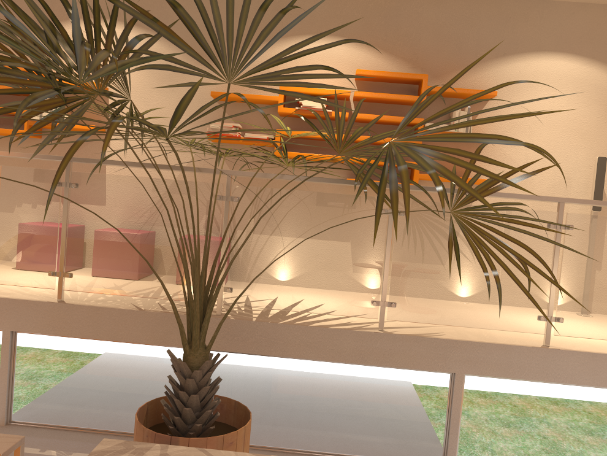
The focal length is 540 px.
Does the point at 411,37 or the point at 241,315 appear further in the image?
the point at 411,37

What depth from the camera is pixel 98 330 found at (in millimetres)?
3337

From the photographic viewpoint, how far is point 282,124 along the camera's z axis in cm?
370

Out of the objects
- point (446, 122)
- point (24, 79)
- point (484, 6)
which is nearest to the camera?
point (446, 122)

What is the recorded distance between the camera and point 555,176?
4.61m

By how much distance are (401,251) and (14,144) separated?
11.8ft

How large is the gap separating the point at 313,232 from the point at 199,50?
2302 millimetres

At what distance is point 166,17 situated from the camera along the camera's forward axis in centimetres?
469

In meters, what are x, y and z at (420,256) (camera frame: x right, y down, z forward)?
(0.71, 0.17, 3.27)

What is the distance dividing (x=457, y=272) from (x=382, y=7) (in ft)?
8.34

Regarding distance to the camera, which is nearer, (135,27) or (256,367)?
(256,367)

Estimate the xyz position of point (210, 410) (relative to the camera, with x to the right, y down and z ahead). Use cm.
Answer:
(-44, 87, 260)

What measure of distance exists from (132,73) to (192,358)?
9.92 feet

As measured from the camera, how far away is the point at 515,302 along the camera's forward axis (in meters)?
3.26

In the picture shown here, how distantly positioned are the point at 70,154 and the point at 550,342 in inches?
124

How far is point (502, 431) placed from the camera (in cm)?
331

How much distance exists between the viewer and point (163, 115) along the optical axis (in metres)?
4.73

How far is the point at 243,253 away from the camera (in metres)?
3.31

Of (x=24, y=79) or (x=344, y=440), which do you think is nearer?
(x=24, y=79)

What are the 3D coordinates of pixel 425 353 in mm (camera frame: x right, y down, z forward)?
(733, 750, 3262)

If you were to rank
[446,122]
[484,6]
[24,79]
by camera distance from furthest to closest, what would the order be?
[484,6] > [24,79] > [446,122]

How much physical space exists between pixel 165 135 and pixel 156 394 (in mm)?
2244

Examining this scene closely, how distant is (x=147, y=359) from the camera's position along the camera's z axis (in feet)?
11.1
